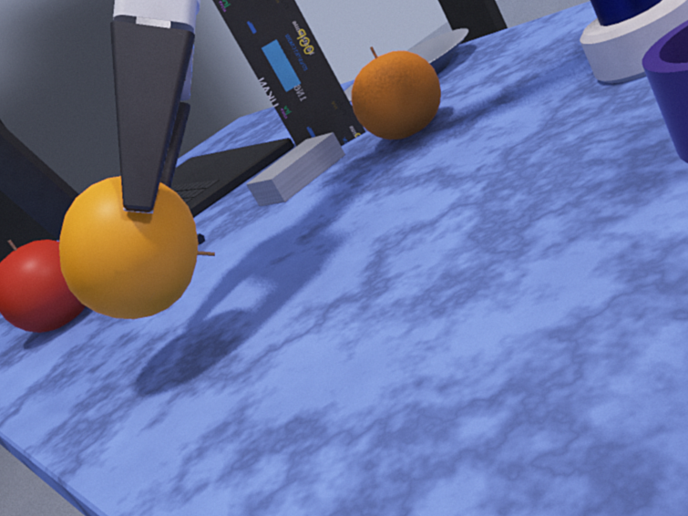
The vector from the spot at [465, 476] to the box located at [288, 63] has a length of 560 mm.
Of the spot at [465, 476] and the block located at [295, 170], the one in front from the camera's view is the spot at [465, 476].
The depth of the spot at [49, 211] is 924 mm.
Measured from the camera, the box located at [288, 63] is 749 mm away.
